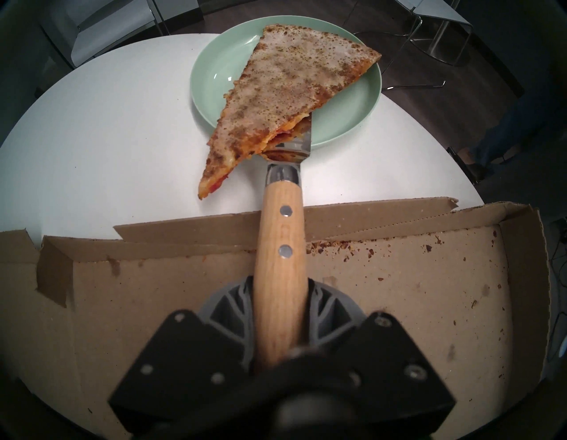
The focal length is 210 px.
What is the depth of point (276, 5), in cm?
136.8
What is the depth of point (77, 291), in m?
0.161
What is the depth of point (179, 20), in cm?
125.0
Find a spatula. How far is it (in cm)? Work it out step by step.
Pixel: (281, 242)
Opposite edges: (258, 241), (305, 242)
Span in pixels = √((305 - 258)² + (242 - 241)²) = 47 px
Physical span ≈ 2.6 cm
Depth = focal length · physical span / span in pixels = 210 · 2.6 / 47 = 11.6 cm
